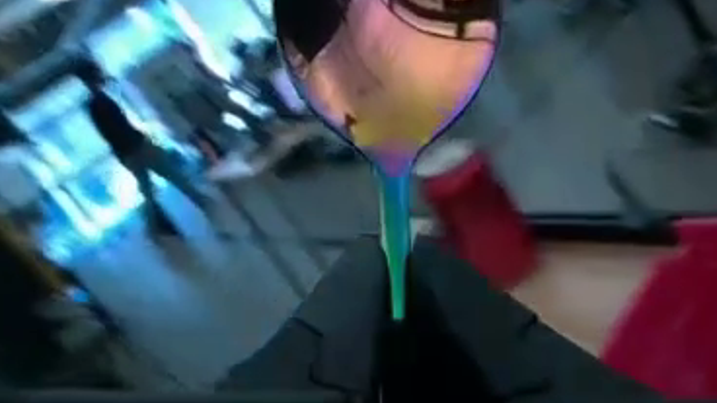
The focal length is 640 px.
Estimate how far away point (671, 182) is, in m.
2.08
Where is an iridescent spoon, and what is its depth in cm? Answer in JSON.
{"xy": [386, 10], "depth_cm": 9.7}
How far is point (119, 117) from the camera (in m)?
4.39
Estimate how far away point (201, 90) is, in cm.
437.9
